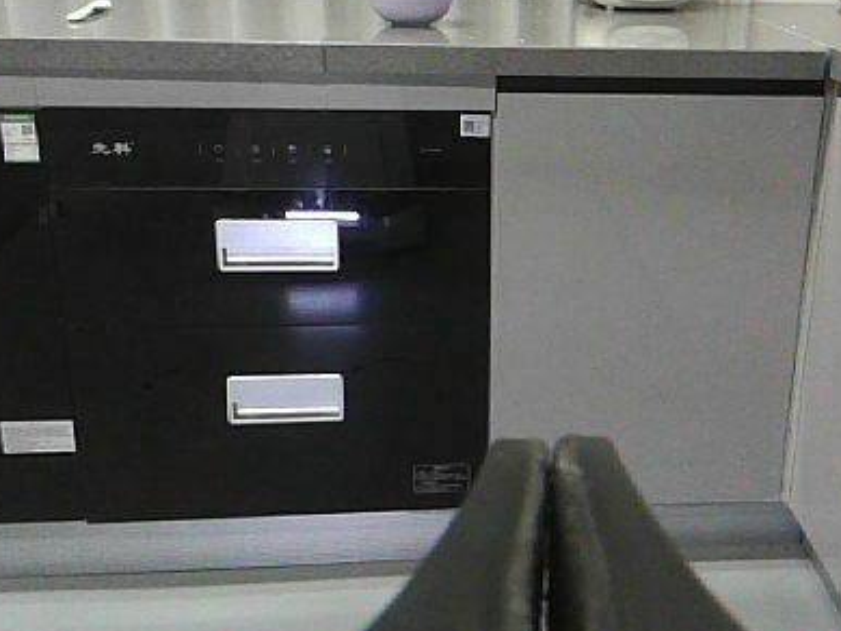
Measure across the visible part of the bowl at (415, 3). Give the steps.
Real span ~ 11.5 cm
Opposite edges: (370, 3), (450, 3)
Apparent span = 450 - 370 = 80 px
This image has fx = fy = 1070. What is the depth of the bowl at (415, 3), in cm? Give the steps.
Depth = focal length * real span / apparent span = 1070 * 11.5 / 80 = 153.8 cm
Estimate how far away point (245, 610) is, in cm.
160.7
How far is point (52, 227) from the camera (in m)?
1.462
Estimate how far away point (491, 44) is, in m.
1.449
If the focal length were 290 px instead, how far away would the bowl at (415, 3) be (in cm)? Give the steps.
Depth = focal length * real span / apparent span = 290 * 11.5 / 80 = 41.7 cm
